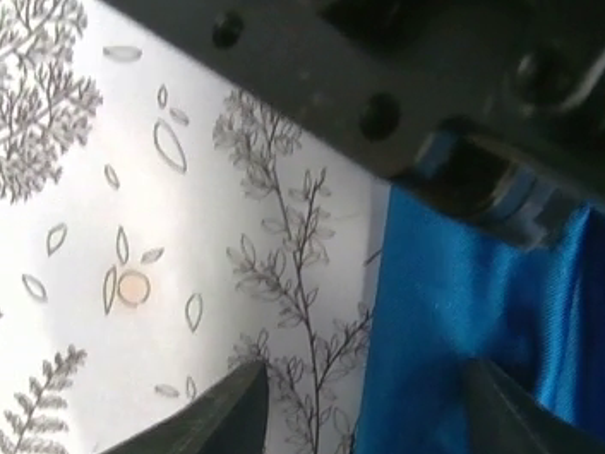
(1) i need the depth for point [199, 281]
Give it in centimeters. Digits only.
Solution: 15.1
(2) From where this photo was taken, how far away is point [564, 398]? Give it in centimeters. Digits only.
Solution: 13.6
(3) I want to know how far point [434, 322] is from point [564, 398]. Give it in centimeters. Digits only.
Solution: 3.2
(4) Is point [196, 227] less than 6.9 cm out from the lens? Yes or no?
Solution: No.
(5) If I'm looking through this camera, how far away is point [191, 262]? Give it in centimeters. Digits only.
Solution: 15.1
(6) How far off is point [434, 322] from whoever took this picture? Give it in centimeters. Digits only.
Solution: 14.2
(7) Let me know the depth of point [468, 280]. Give it in centimeters. Digits only.
Solution: 14.0
(8) Distance between point [191, 262] and point [199, 281] please
Give it in centimeters. Digits only.
Solution: 0.5
